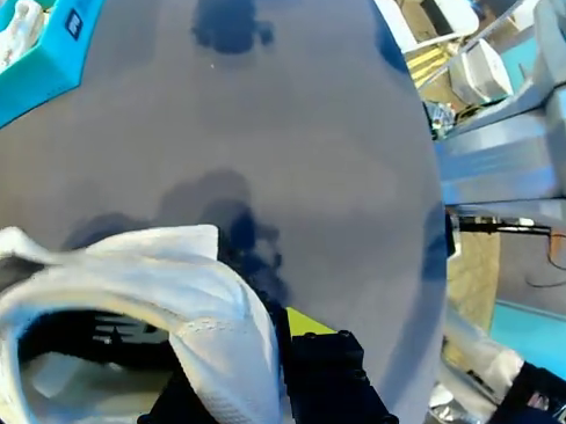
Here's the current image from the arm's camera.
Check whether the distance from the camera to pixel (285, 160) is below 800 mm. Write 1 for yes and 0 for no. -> 1
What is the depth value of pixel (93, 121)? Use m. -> About 0.280 m.
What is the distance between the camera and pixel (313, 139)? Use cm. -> Roughly 35.6 cm.
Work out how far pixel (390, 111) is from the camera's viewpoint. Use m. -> 0.391 m from the camera.
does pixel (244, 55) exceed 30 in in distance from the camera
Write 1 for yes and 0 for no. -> 0
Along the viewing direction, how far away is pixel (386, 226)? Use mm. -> Somewhere near 380 mm.
